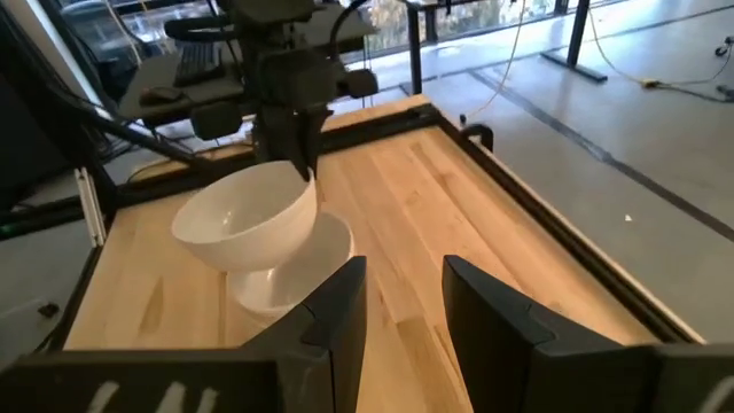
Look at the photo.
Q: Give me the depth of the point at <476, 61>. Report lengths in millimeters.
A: Roughly 3791 millimeters.
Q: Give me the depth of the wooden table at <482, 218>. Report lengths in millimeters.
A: Roughly 633 millimeters.
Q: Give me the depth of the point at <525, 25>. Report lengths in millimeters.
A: Roughly 4402 millimeters.
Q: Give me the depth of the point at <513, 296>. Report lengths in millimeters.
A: Roughly 76 millimeters.
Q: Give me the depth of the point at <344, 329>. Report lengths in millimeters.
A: Roughly 67 millimeters.
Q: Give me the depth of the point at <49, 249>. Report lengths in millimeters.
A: Roughly 2184 millimeters.
